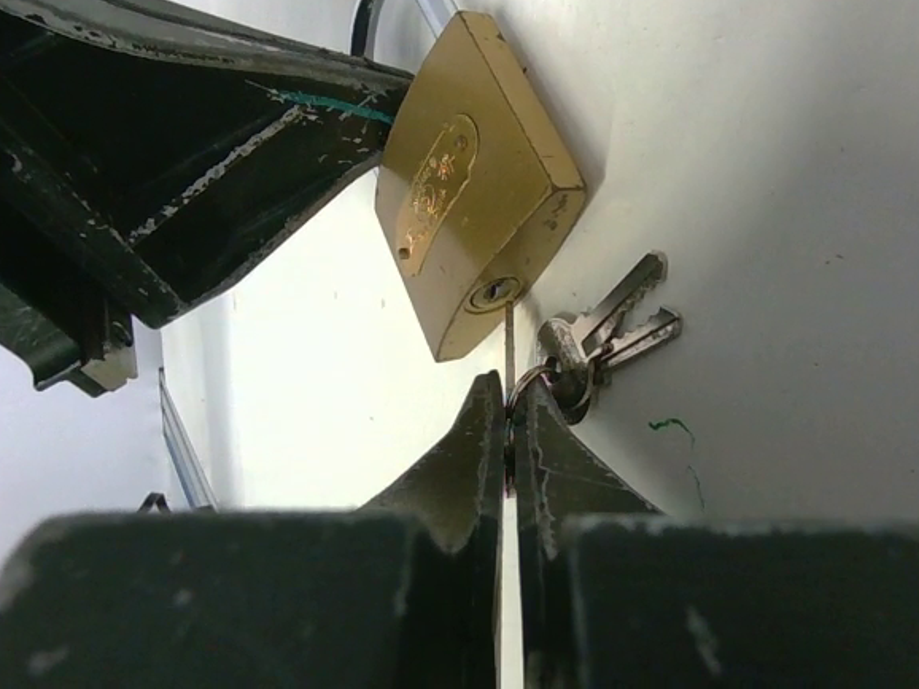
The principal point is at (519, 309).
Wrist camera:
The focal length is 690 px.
In millimeters, how far is the small key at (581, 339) from the fingertips along x, y and z, given camera axes x right, y down, z forward? Positive values mean it lies in that axis's positive direction from the fingertips. -> (14, -11, -10)
Give the large padlock's location relative to the fingertip point as (x, y, z) in millimeters; axes follow the camera with x right, y down, z forward. -> (-7, -38, -9)
